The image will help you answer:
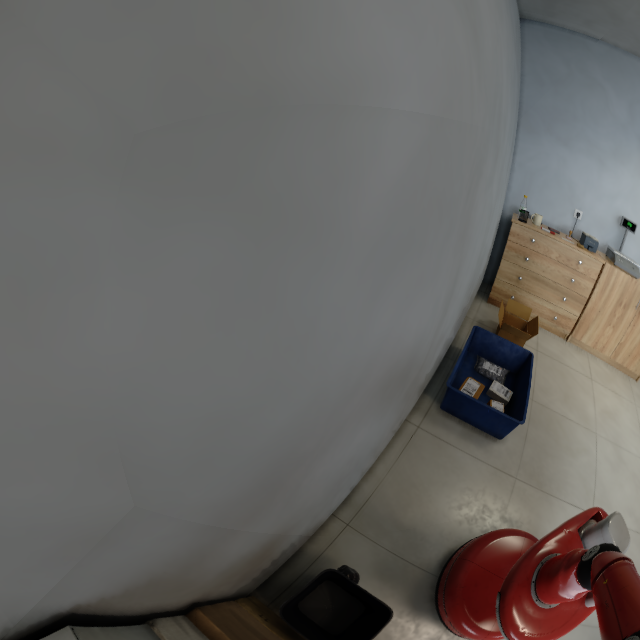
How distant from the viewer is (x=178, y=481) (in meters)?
0.158

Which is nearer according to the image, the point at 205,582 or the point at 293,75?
the point at 293,75

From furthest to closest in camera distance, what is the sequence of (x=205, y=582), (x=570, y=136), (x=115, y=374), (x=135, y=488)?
1. (x=570, y=136)
2. (x=205, y=582)
3. (x=135, y=488)
4. (x=115, y=374)

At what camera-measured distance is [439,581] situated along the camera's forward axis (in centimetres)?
60.3

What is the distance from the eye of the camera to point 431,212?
1.138ft

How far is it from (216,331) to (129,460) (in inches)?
3.77

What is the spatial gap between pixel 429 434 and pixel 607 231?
2.488m

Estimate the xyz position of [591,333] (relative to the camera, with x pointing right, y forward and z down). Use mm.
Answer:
(2355, 1549, 117)

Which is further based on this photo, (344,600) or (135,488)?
(344,600)

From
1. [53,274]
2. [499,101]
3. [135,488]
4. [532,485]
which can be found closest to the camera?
[53,274]

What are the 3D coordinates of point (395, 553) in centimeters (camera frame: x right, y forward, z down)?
(28.8, 75.2, 89.0)

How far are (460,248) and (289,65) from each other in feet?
2.233

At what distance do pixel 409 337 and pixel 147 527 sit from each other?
511 millimetres

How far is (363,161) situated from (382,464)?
1208 millimetres

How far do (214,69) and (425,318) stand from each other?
59.2 centimetres

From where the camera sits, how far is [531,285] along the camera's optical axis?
184.1cm

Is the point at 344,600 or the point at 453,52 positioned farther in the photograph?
the point at 344,600

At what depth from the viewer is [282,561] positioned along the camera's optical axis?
2.225 ft

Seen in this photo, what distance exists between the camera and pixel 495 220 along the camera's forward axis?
5.202ft

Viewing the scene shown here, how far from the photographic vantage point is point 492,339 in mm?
1540

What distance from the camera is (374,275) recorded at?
0.897 feet

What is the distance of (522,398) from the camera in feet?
3.809

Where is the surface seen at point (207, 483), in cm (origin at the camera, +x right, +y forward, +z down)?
(-9.3, 18.7, 13.6)
